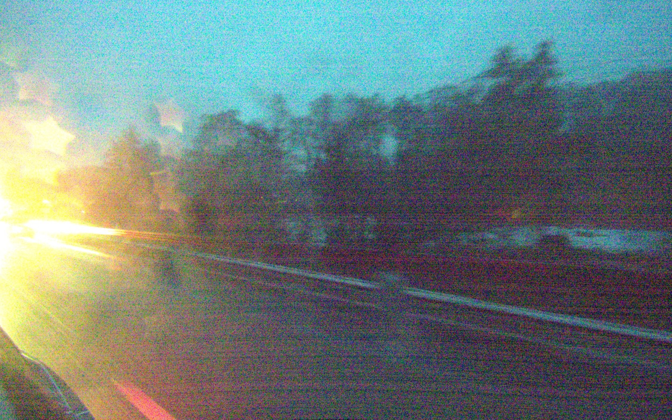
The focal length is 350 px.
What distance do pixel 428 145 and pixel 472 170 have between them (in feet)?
21.2

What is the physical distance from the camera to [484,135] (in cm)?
3683

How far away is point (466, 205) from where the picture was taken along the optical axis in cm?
3880

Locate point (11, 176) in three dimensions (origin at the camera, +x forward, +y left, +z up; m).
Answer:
(46.71, 42.67, 4.20)

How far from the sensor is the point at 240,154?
48.7 m

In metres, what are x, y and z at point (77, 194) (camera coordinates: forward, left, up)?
(29.19, 21.17, 1.21)

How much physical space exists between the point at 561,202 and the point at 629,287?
3645cm

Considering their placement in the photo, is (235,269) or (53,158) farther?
(53,158)

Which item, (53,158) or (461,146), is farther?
(461,146)

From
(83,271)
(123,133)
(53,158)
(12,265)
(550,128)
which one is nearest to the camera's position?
(83,271)

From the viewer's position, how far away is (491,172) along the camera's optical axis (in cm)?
3557

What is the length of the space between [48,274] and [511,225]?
40721 mm

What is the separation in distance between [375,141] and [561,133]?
78.1 feet

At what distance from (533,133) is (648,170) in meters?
10.7

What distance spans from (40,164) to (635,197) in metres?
52.8

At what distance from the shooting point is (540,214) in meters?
36.0

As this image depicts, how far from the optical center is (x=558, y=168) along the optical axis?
3517cm

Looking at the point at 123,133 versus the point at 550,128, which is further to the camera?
the point at 123,133

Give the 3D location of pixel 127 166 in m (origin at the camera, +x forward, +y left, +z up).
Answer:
(64.77, 37.62, 7.62)

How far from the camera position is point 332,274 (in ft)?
116

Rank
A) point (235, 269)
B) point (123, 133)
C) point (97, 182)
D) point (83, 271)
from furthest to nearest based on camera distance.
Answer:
point (97, 182) → point (123, 133) → point (235, 269) → point (83, 271)

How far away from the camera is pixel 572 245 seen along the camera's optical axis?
35902 millimetres

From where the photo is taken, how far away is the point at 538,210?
36126 mm
